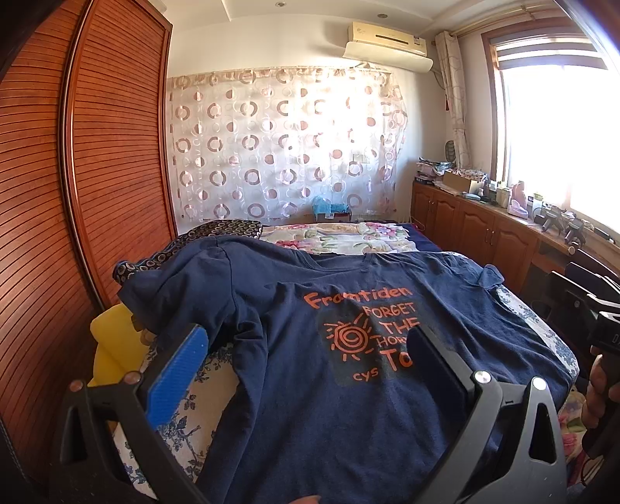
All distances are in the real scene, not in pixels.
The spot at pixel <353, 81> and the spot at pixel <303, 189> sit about 3.8 feet from each other.
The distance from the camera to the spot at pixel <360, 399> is 0.7 feet.
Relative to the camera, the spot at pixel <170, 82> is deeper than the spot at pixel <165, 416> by 4.7 feet.
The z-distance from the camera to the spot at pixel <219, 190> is 6.6 feet.
